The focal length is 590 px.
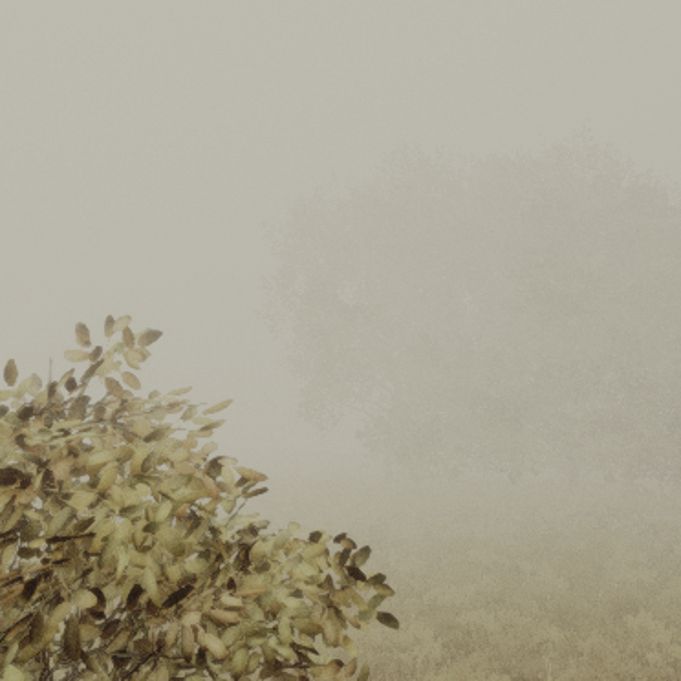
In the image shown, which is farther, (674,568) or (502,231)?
(502,231)

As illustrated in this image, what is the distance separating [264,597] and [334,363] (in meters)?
24.1

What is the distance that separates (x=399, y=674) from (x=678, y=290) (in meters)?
19.9

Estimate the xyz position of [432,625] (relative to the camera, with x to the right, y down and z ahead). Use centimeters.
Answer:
(147, 436, 894)

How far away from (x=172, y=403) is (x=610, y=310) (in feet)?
72.8

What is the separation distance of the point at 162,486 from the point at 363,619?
1.83m

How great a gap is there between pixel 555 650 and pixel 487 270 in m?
23.1

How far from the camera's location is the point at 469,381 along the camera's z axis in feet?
92.0

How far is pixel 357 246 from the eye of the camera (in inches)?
1337

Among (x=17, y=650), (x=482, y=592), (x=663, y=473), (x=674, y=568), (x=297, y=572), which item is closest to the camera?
(x=17, y=650)

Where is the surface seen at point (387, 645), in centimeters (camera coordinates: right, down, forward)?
(75, 452, 875)

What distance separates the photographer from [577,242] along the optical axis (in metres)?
23.8

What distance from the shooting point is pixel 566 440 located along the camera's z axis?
25.0 metres

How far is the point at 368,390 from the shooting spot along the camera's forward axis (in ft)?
96.9

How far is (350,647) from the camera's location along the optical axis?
395 centimetres

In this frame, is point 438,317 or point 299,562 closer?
point 299,562

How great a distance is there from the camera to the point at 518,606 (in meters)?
9.51

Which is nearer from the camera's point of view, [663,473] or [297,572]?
[297,572]

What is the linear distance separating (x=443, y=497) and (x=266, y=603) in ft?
74.4

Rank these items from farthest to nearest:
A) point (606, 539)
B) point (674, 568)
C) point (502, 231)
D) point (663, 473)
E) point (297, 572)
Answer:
point (502, 231), point (663, 473), point (606, 539), point (674, 568), point (297, 572)

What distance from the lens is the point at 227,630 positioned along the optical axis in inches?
134

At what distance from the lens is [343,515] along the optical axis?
861 inches
